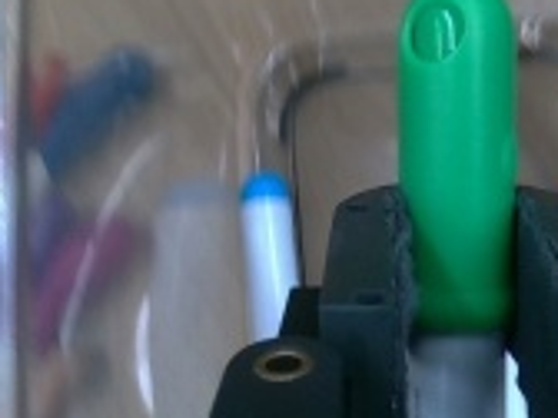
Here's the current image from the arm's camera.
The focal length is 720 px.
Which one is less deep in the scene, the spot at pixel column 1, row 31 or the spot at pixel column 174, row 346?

The spot at pixel column 1, row 31 is in front.

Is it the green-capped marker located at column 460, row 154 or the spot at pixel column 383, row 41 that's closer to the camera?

The green-capped marker located at column 460, row 154 is nearer.

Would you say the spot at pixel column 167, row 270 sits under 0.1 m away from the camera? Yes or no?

No

